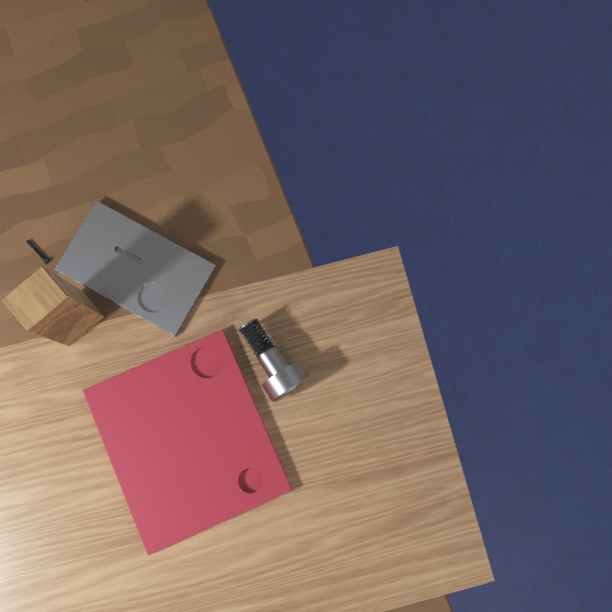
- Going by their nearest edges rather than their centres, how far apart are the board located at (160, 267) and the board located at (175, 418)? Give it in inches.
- about 0.5 inches
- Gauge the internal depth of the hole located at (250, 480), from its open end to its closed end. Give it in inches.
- about 0.2 inches
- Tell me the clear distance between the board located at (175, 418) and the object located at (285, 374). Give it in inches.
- about 0.5 inches
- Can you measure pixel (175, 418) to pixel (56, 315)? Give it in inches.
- about 5.4 inches
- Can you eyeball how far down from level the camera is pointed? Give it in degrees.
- about 81 deg
